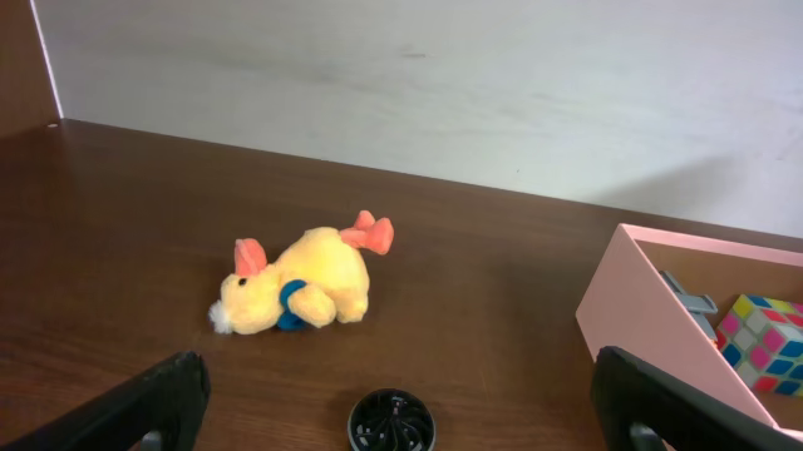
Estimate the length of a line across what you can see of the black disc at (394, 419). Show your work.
Physical size: about 4.9 cm
Edge pixels: (349, 419), (432, 419)
Apparent size = 432 - 349 = 83 px
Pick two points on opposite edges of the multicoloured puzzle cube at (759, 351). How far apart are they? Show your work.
Physical size: about 7.5 cm
Edge pixels: (759, 297), (759, 390)
Apparent size = 390 - 297 = 93 px
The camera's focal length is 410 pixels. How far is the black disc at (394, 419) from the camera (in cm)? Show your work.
Distance = focal length * physical size / apparent size = 410 * 4.9 / 83 = 24.2 cm
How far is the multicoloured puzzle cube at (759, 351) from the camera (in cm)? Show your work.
Distance = focal length * physical size / apparent size = 410 * 7.5 / 93 = 33.1 cm
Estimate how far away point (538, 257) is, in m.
0.470
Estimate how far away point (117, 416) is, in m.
0.066
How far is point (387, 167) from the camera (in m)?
0.629
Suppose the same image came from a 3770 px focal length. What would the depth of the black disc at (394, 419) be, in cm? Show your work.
Distance = focal length * physical size / apparent size = 3770 * 4.9 / 83 = 222.6 cm
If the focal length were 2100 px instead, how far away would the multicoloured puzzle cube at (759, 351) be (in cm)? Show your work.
Distance = focal length * physical size / apparent size = 2100 * 7.5 / 93 = 169.4 cm
